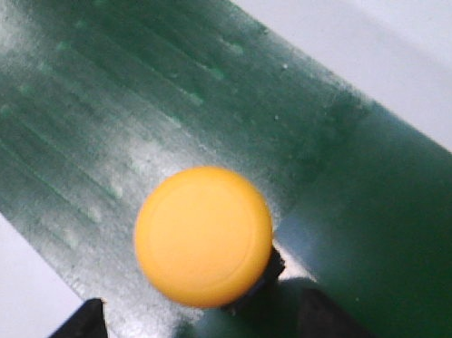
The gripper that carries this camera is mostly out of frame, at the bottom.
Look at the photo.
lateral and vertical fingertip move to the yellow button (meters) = left: 0.00, up: 0.02
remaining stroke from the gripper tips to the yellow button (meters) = 0.02
